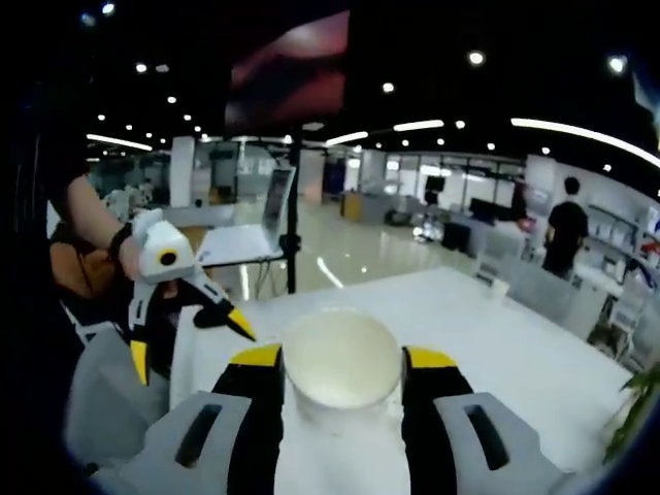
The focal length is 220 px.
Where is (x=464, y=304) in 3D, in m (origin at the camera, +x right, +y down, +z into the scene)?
(0.461, 0.202, 0.713)

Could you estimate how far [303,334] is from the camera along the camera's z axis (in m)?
0.118

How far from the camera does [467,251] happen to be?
12.379ft

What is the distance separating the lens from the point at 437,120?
346.3cm

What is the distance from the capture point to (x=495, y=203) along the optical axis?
160.62 inches

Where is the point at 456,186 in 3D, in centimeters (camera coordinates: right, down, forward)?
(284.4, -161.0, 474.6)

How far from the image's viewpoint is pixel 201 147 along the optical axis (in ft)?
14.055

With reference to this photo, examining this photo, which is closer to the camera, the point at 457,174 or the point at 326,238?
the point at 326,238

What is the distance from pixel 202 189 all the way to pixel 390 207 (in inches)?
186.24

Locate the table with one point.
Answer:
(516, 330)

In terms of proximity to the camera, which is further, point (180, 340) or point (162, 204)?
point (162, 204)

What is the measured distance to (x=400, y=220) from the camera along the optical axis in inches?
197.82

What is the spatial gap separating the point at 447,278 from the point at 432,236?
13.271 feet

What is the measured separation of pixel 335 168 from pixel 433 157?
102.39 inches

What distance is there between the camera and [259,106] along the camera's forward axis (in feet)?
1.798

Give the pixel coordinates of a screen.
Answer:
[276, 196]

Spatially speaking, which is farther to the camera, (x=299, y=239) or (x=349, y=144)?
(x=349, y=144)

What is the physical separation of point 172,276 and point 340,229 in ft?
15.147

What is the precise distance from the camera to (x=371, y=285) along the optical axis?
2.675ft
